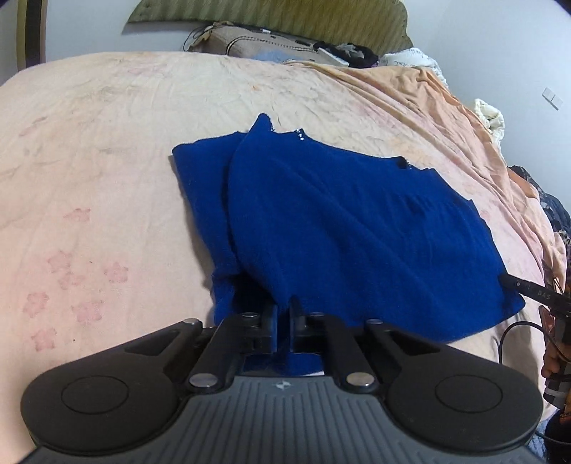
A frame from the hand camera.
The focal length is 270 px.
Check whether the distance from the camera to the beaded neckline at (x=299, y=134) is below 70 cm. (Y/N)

Y

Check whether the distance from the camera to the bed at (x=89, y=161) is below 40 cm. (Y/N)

Y

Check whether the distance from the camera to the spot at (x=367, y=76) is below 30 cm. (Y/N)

N

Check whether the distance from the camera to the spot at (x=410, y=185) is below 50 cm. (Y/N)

Y

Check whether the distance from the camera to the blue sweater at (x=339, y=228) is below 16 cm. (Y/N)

N

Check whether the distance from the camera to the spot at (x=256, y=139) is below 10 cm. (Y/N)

N

